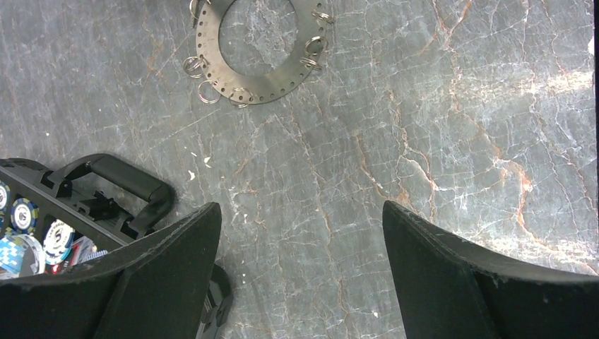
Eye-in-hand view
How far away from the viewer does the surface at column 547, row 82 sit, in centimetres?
22.7 centimetres.
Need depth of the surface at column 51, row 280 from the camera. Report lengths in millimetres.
60 millimetres.
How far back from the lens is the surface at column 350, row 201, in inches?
10.8 inches.
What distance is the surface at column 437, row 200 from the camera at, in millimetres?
252 millimetres.
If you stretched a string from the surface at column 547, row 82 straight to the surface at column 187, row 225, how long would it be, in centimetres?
26.7 centimetres.
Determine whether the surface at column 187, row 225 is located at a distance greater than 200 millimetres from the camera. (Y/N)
N.
